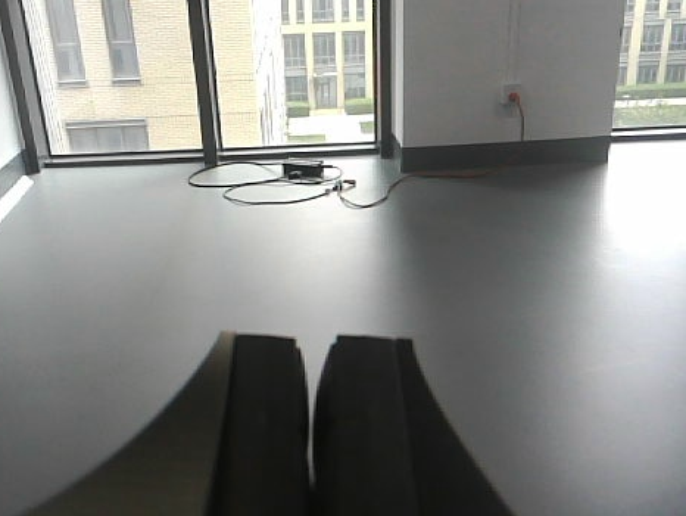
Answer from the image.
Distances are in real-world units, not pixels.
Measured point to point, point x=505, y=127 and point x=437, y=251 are 3.1 feet apart.
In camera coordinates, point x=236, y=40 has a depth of 10.6 feet.
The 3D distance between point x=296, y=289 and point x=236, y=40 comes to 5.1 feet.
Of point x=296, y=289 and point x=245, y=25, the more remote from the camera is point x=245, y=25.
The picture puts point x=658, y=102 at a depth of 11.5 feet.
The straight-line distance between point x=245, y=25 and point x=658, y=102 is 6.4 feet.
